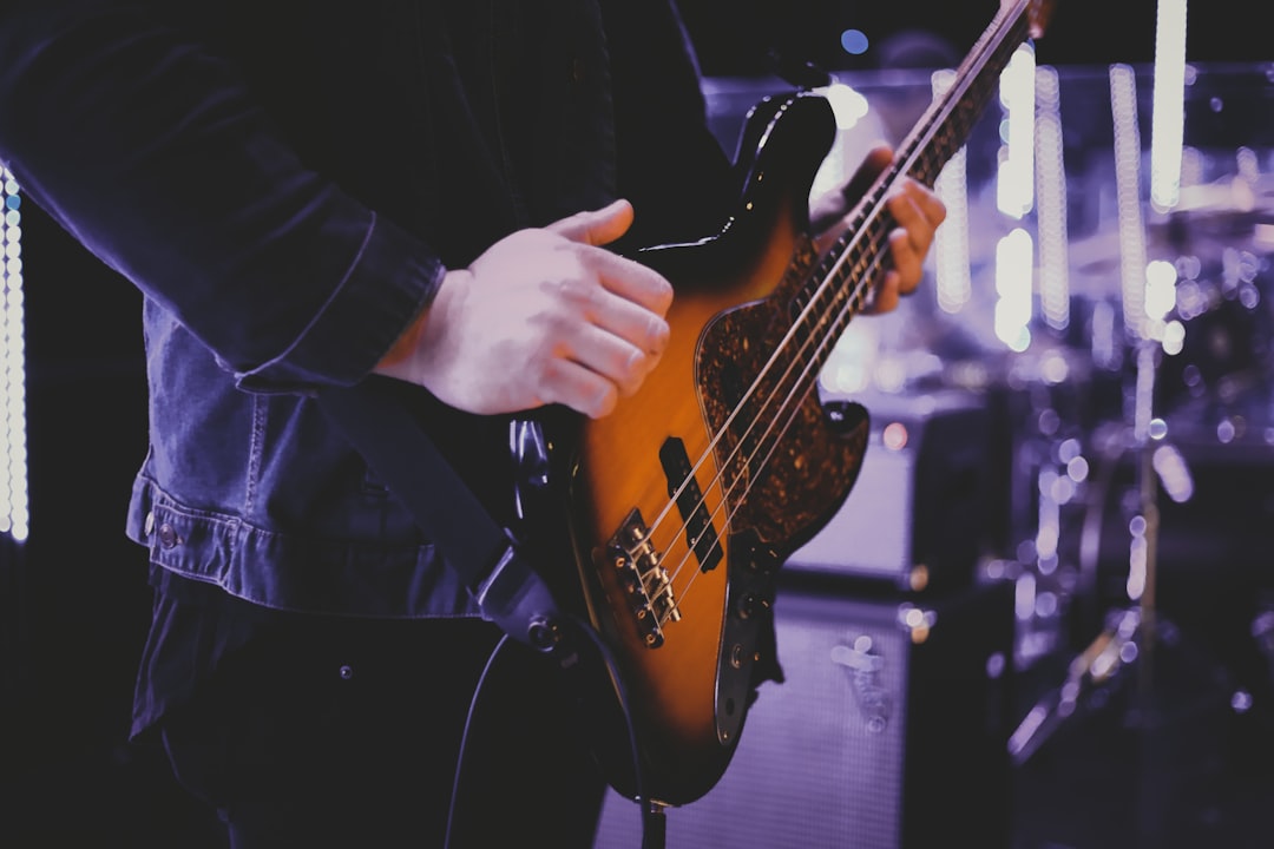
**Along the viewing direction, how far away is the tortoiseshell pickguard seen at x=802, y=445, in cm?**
105.6 centimeters, roughly.

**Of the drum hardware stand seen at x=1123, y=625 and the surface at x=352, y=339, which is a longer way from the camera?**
I think the drum hardware stand seen at x=1123, y=625.

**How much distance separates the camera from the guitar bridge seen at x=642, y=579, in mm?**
872 millimeters from the camera.

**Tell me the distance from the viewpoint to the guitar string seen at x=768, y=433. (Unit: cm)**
Roughly 100.9 centimeters from the viewpoint.

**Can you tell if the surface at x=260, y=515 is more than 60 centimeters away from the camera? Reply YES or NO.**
YES.

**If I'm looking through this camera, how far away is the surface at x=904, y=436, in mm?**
Somewhere near 1728 millimeters.

